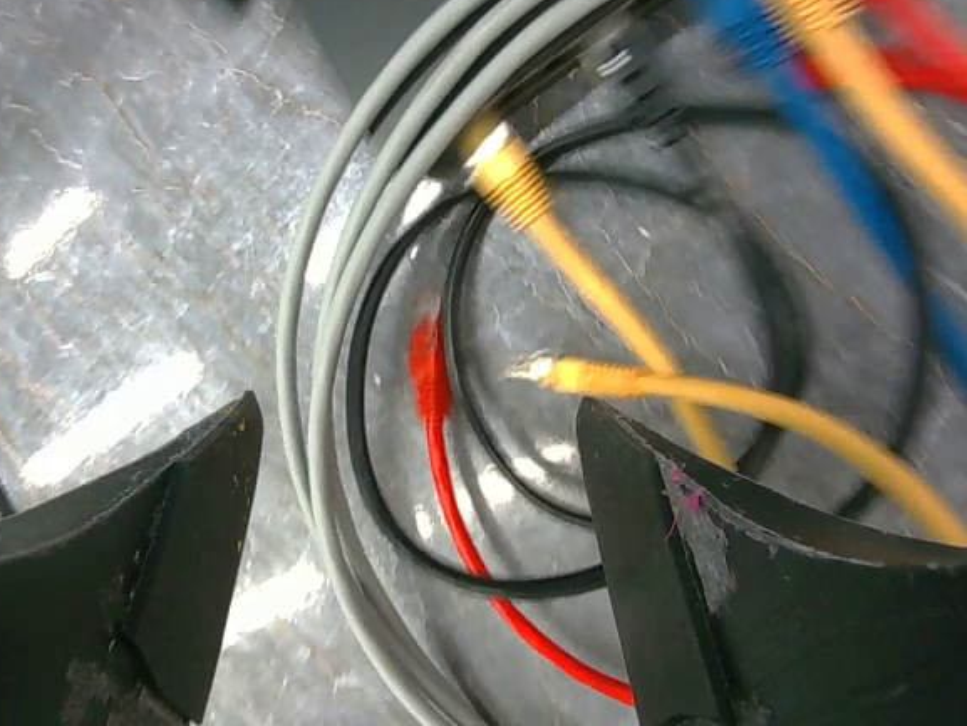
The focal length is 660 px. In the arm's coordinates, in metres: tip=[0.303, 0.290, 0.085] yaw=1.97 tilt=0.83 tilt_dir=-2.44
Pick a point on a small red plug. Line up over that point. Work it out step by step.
Small red plug: pixel (428, 373)
Spot straight below the gripper: (491, 370)
Gap right in the image ~ -0.021 m
Gap up in the image ~ -0.002 m
Image right, in the arm's axes = (cos(yaw), sin(yaw)) = (cos(1.97), sin(1.97)) = (-0.389, 0.921)
Image up, in the arm's axes = (-sin(yaw), cos(yaw)) = (-0.921, -0.389)
Move = gap right * image right + gap up * image up = -0.021 * (-0.389, 0.921) + (-0.002) * (-0.921, -0.389) = (0.010, -0.019) m
New position = tip + move = (0.303, 0.290) + (0.010, -0.019) = (0.313, 0.271) m
Distance to move = sqrt(0.010**2 + (-0.019)**2) = 0.021 m
Already lined up (within 0.02 m)? 0.021 >= 0.02, so no
